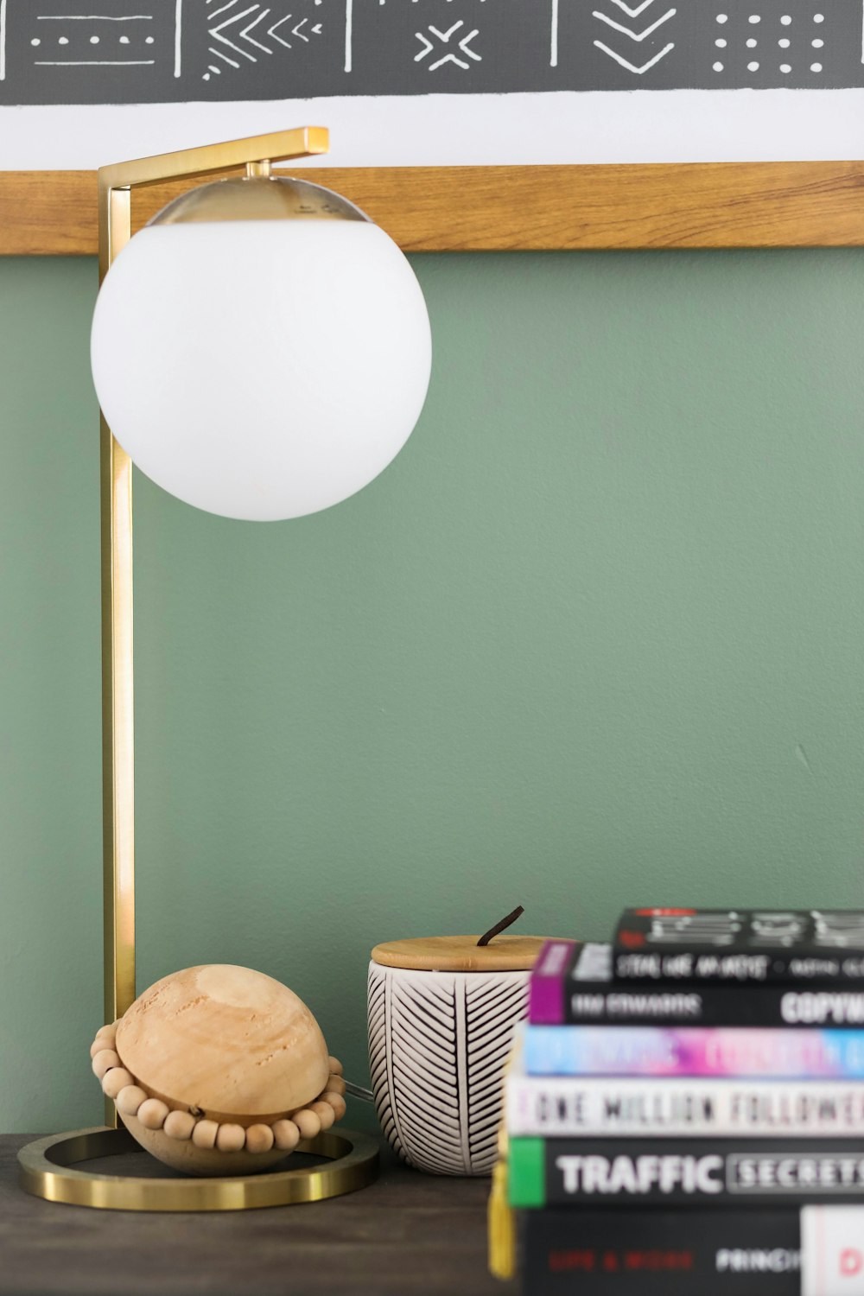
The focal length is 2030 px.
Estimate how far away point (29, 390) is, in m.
1.15
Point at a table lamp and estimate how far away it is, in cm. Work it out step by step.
Position in the image: (230, 430)
Opposite edges: (144, 1208), (269, 135)
Span in pixels = sqrt((269 - 144)^2 + (1208 - 135)^2) = 1080 px
Physical span ≈ 48.9 cm
Depth = focal length * physical span / span in pixels = 2030 * 48.9 / 1080 = 91.9 cm
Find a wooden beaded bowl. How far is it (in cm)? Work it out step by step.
Position in the image: (218, 1072)
Opposite edges: (91, 1046), (342, 1095)
Span in pixels = sqrt((342 - 91)^2 + (1095 - 1046)^2) = 256 px
Physical span ≈ 12.2 cm
Depth = focal length * physical span / span in pixels = 2030 * 12.2 / 256 = 96.7 cm
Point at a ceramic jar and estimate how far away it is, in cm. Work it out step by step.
Position in the image: (446, 1045)
Opposite edges: (430, 1172), (456, 936)
Span in pixels = sqrt((456 - 430)^2 + (1172 - 936)^2) = 237 px
Physical span ≈ 11.6 cm
Depth = focal length * physical span / span in pixels = 2030 * 11.6 / 237 = 99.4 cm
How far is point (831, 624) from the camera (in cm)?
111.8
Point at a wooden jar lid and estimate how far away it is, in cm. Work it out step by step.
Position in the image: (460, 954)
Opposite edges: (372, 956), (539, 951)
Span in pixels = sqrt((539 - 372)^2 + (956 - 951)^2) = 167 px
Physical span ≈ 8.3 cm
Depth = focal length * physical span / span in pixels = 2030 * 8.3 / 167 = 100.9 cm
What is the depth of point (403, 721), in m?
1.13
